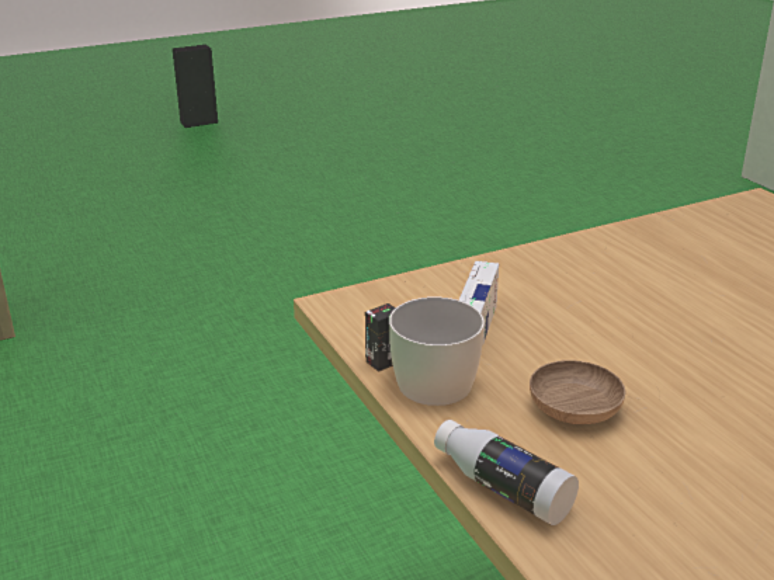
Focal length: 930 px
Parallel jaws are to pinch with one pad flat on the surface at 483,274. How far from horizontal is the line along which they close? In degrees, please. 90
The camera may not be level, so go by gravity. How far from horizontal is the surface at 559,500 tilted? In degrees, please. 89
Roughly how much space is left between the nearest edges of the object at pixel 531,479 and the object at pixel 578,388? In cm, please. 8
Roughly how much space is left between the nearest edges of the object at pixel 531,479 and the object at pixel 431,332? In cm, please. 6
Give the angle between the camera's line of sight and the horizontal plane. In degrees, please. 29
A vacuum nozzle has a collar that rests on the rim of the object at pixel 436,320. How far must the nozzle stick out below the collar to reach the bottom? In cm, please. 8
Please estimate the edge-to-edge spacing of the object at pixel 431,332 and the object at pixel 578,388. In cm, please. 5
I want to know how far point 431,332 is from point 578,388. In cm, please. 17
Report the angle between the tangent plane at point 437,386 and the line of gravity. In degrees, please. 9
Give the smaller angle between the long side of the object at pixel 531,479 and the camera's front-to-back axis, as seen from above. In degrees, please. 47
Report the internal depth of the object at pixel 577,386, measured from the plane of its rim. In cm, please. 2
